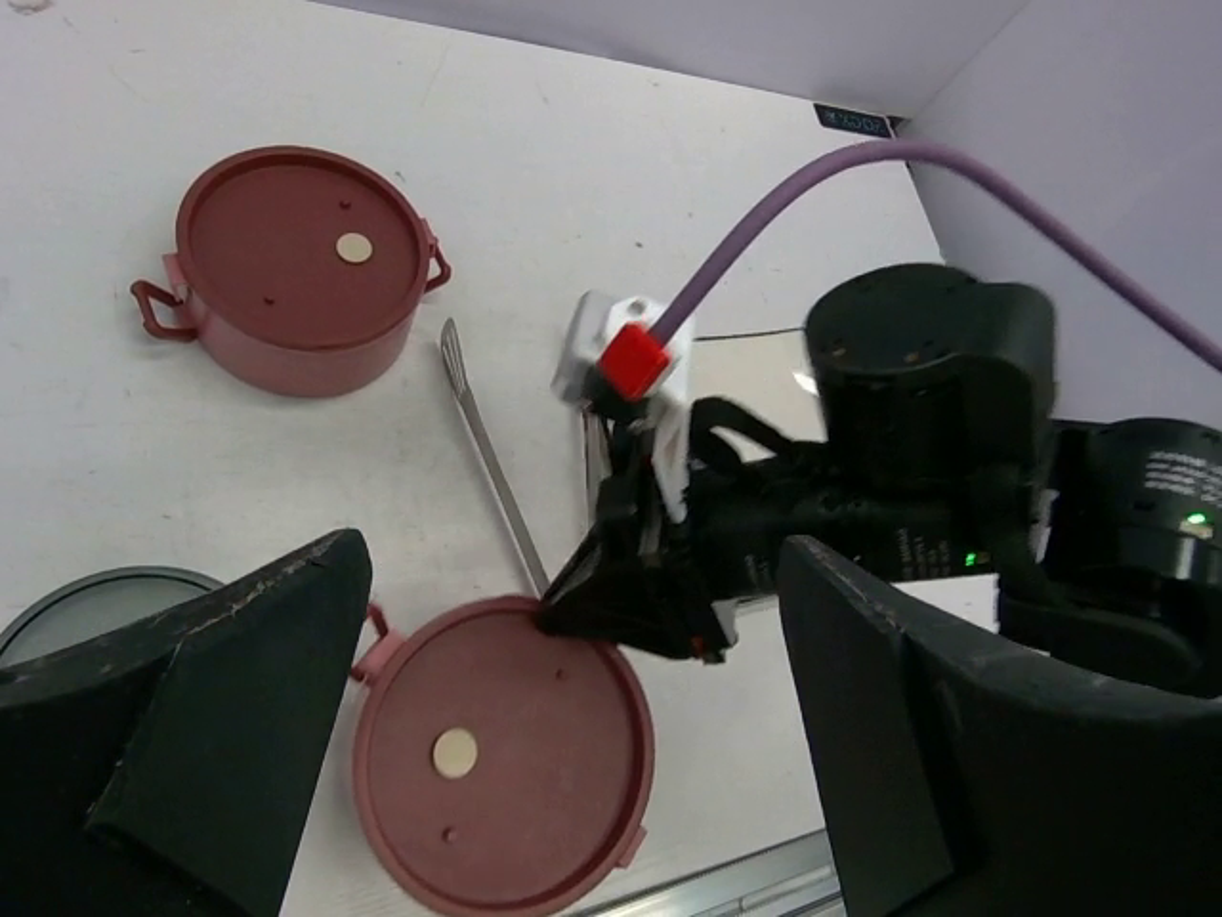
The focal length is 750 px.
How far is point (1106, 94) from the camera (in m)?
0.710
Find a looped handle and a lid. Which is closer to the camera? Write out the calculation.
Looped handle: pixel (146, 291), depth ≈ 44.7 cm
Lid: pixel (506, 736), depth ≈ 35.9 cm
Compare the depths: 35.9 < 44.7
Closer: lid
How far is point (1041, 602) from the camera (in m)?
0.236
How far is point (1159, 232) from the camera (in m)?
0.677
